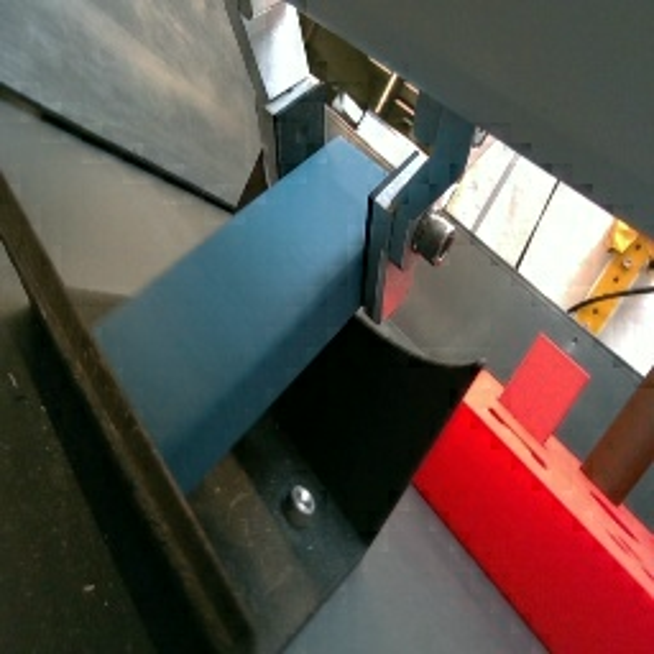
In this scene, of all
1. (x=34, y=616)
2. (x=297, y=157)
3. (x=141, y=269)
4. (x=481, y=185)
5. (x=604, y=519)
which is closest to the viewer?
(x=34, y=616)

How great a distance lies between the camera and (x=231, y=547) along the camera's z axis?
11.2cm

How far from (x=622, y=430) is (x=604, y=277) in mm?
285

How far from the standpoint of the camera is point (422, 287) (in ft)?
1.90

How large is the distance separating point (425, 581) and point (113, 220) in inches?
8.53

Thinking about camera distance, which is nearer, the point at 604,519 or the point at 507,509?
the point at 507,509

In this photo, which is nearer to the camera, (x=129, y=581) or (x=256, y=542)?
(x=129, y=581)

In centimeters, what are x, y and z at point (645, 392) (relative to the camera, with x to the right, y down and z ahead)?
(26.7, 4.0, 32.4)

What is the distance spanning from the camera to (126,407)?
0.245 ft

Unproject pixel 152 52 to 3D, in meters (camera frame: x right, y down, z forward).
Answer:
(-0.147, -0.182, 0.348)

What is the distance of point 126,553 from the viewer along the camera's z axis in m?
0.10

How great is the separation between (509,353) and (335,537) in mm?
452

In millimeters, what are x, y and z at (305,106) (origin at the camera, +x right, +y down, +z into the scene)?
(-5, -55, 131)

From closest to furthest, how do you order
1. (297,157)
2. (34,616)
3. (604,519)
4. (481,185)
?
(34,616), (297,157), (604,519), (481,185)

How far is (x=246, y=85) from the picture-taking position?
47.1 centimetres

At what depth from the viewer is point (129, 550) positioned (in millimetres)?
99

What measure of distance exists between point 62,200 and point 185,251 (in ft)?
0.25

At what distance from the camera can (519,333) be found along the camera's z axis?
1.718 feet

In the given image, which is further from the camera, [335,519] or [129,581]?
[335,519]

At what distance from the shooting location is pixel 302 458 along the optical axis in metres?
0.17

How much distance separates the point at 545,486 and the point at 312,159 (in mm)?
174

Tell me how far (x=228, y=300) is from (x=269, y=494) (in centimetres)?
5.6

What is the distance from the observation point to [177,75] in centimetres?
37.2
